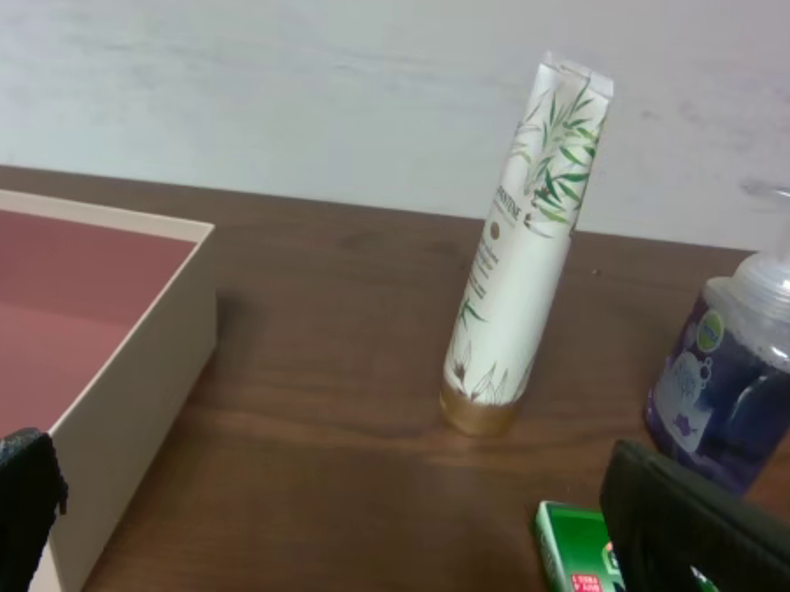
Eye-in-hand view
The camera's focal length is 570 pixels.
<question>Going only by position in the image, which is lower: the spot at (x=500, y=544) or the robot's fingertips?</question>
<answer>the spot at (x=500, y=544)</answer>
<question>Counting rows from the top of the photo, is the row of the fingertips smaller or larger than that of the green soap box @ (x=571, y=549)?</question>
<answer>smaller</answer>
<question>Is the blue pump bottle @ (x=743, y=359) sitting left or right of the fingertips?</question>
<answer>right</answer>
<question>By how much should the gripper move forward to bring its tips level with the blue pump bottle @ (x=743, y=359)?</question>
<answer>17.0 centimetres</answer>
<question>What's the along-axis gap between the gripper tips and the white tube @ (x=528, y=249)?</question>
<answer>18.2 centimetres</answer>
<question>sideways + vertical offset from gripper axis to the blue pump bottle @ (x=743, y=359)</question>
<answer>right 21.1 centimetres; down 8.6 centimetres</answer>
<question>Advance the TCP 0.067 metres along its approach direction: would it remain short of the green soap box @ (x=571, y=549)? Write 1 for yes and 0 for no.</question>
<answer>1</answer>
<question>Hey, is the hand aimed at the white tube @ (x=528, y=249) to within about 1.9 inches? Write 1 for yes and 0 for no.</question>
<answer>0</answer>
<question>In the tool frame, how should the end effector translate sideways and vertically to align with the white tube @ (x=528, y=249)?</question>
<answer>right 9.7 centimetres; down 3.1 centimetres</answer>
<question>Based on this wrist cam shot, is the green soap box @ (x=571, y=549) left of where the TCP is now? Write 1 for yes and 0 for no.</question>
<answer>0</answer>
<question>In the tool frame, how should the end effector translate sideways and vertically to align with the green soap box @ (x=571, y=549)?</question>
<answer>right 10.9 centimetres; down 14.2 centimetres</answer>
